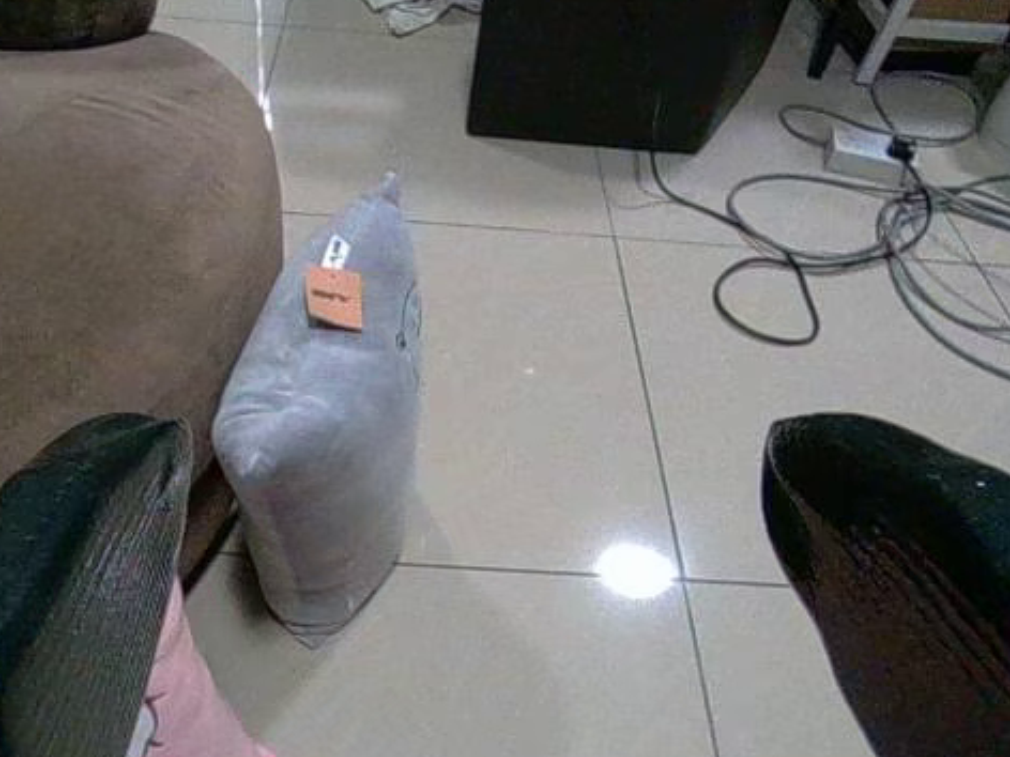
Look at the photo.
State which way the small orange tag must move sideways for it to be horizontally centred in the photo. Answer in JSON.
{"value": "right"}
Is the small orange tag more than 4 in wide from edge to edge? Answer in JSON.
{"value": false}
